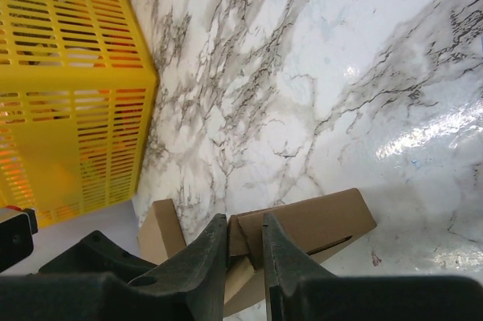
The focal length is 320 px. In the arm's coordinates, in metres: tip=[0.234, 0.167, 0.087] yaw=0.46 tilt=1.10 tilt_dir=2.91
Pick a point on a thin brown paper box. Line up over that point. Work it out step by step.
Thin brown paper box: at (322, 225)
Going straight down, the gripper lands at: (289, 211)
Offset right in the image ≈ 0.011 m
Offset up in the image ≈ -0.008 m
Image right, in the arm's axes = (cos(yaw), sin(yaw)) = (cos(0.46), sin(0.46)) = (0.896, 0.444)
Image up, in the arm's axes = (-sin(yaw), cos(yaw)) = (-0.444, 0.896)
Move = offset right × image right + offset up × image up = 0.011 × (0.896, 0.444) + (-0.008) × (-0.444, 0.896) = (0.013, -0.002) m
Target = tip + move = (0.234, 0.167) + (0.013, -0.002) = (0.247, 0.165) m
Length of the move = √(0.013² + (-0.002)²) = 0.013 m
Already lined up (within 0.02 m)? 0.013 < 0.02, so yes
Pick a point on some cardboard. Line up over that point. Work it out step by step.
Cardboard: at (159, 237)
Going straight down, the gripper lands at: (289, 211)
Offset right in the image ≈ -0.333 m
Offset up in the image ≈ -0.151 m
Image right, in the arm's axes = (cos(yaw), sin(yaw)) = (cos(0.46), sin(0.46)) = (0.896, 0.444)
Image up, in the arm's axes = (-sin(yaw), cos(yaw)) = (-0.444, 0.896)
Move = offset right × image right + offset up × image up = -0.333 × (0.896, 0.444) + (-0.151) × (-0.444, 0.896) = (-0.231, -0.283) m
Target = tip + move = (0.234, 0.167) + (-0.231, -0.283) = (0.003, -0.116) m
Length of the move = √((-0.231)² + (-0.283)²) = 0.365 m
Already lined up (within 0.02 m)? 0.365 ≥ 0.02, so no
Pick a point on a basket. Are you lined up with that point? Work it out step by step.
Basket: at (79, 78)
Going straight down, the gripper lands at: (289, 211)
Offset right in the image ≈ -0.329 m
Offset up in the image ≈ 0.079 m
Image right, in the arm's axes = (cos(yaw), sin(yaw)) = (cos(0.46), sin(0.46)) = (0.896, 0.444)
Image up, in the arm's axes = (-sin(yaw), cos(yaw)) = (-0.444, 0.896)
Move = offset right × image right + offset up × image up = -0.329 × (0.896, 0.444) + 0.079 × (-0.444, 0.896) = (-0.330, -0.075) m
Target = tip + move = (0.234, 0.167) + (-0.330, -0.075) = (-0.096, 0.092) m
Length of the move = √((-0.330)² + (-0.075)²) = 0.338 m
Lined up (within 0.02 m)? 0.338 ≥ 0.02, so no
